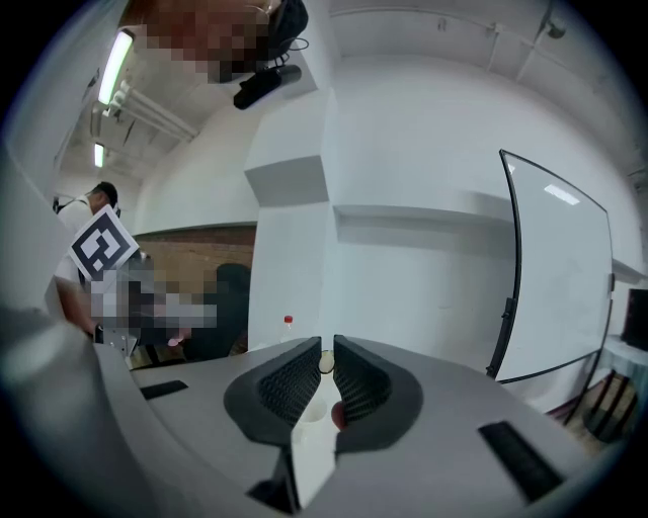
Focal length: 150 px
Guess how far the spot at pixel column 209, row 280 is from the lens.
Close to 110.2 cm.
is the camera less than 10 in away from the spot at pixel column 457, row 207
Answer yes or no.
No.
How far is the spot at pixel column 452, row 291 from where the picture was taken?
About 59.5 cm.
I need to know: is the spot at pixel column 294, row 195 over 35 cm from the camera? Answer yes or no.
Yes.
